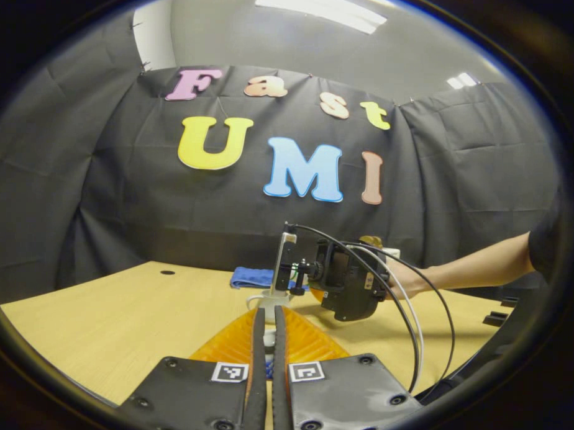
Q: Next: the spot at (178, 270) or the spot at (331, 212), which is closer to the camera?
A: The spot at (178, 270)
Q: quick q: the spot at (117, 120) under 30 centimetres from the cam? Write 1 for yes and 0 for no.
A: 0
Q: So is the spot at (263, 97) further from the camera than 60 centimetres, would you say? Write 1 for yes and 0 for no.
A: 1
